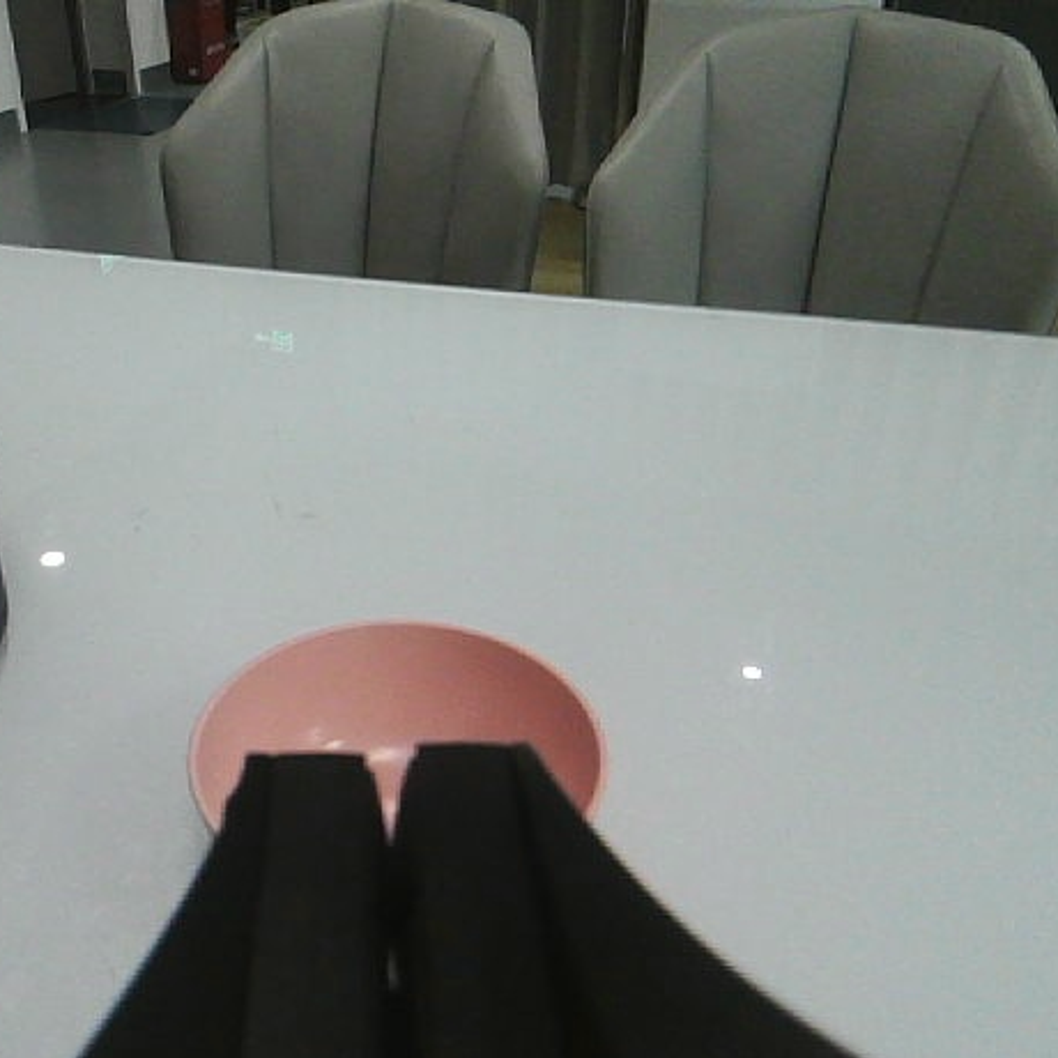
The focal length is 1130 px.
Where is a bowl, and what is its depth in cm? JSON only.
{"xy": [382, 688], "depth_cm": 42.2}
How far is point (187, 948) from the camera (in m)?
0.082
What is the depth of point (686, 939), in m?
0.082
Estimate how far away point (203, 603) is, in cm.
54.0
